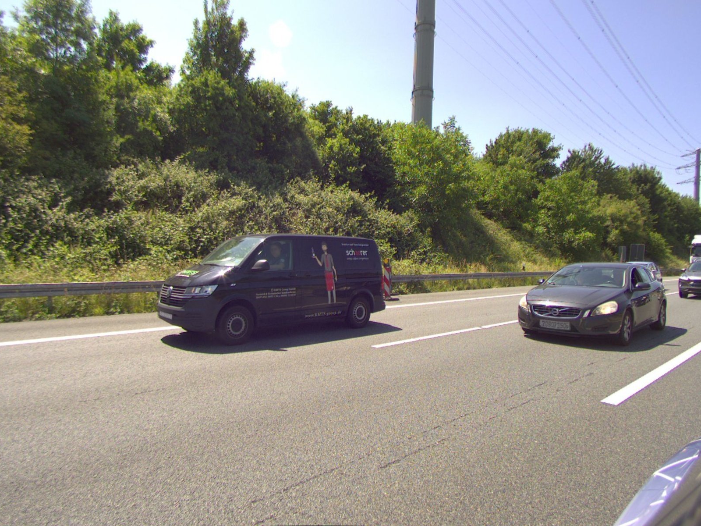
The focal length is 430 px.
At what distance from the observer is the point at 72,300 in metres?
10.4

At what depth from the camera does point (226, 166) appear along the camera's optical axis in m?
23.1

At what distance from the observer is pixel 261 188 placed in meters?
22.7

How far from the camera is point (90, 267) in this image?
13.4 metres

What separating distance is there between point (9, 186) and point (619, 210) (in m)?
59.5

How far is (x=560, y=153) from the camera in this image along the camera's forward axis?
52.6 metres

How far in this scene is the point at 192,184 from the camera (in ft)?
63.9

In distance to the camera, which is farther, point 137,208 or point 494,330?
point 137,208

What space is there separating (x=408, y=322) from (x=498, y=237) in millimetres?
27253

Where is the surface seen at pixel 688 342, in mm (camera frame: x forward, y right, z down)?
(8351, 6078, 1375)

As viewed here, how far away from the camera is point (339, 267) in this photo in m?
8.84

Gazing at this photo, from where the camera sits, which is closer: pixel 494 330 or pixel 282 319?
pixel 282 319

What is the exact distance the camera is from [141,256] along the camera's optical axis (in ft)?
43.2

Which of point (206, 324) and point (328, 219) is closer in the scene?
point (206, 324)

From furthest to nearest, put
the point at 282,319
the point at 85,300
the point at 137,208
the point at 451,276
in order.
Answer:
the point at 451,276 → the point at 137,208 → the point at 85,300 → the point at 282,319

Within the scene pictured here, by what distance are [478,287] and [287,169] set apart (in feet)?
40.7

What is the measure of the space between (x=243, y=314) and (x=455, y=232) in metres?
27.2

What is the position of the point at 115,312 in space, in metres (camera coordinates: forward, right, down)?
(10.92, -6.11, 1.24)

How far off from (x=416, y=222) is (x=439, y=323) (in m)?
16.4

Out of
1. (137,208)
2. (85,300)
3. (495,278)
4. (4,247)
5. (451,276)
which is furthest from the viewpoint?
(495,278)

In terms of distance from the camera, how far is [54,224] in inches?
529

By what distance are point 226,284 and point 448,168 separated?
23.8 m

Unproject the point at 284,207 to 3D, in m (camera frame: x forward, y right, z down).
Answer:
(21.46, -3.31, -2.63)
